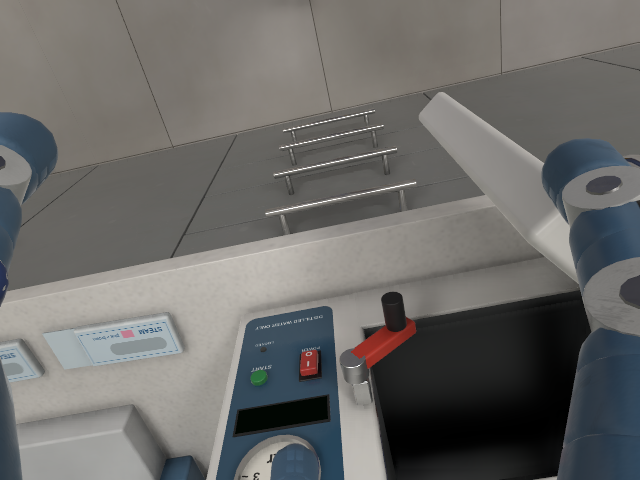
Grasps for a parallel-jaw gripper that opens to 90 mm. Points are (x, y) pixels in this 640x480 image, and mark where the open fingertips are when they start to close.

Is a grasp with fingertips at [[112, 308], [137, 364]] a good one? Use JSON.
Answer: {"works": true}

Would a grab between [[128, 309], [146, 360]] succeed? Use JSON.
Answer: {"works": true}

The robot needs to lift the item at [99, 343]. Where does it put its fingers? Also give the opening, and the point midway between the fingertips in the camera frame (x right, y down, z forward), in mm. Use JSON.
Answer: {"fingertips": [[100, 314], [127, 364]], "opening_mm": 82, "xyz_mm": [-255, 124, 546]}

